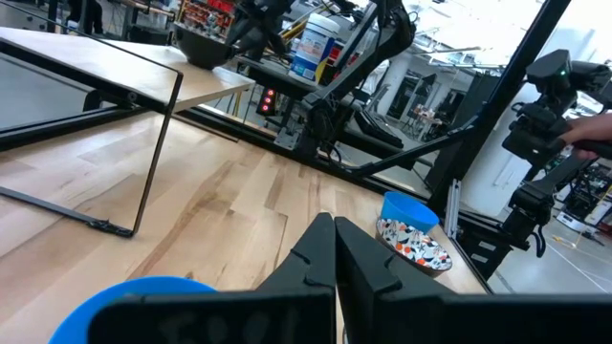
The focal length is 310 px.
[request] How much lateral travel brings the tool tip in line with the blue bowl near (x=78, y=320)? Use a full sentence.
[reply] Seen from the wrist camera, the blue bowl near (x=78, y=320) is offset from the fingertips by 15.3 centimetres left.
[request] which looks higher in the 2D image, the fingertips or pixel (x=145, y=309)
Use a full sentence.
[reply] In the 2D image, the fingertips appear higher than pixel (x=145, y=309).
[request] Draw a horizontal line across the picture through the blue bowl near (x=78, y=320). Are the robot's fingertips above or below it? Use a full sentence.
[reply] The robot's fingertips appear above the blue bowl near (x=78, y=320) in the picture.
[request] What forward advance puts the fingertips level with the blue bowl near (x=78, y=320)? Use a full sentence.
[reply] Measured along the approach axis, the fingertips are short of the blue bowl near (x=78, y=320) by 5.1 centimetres.
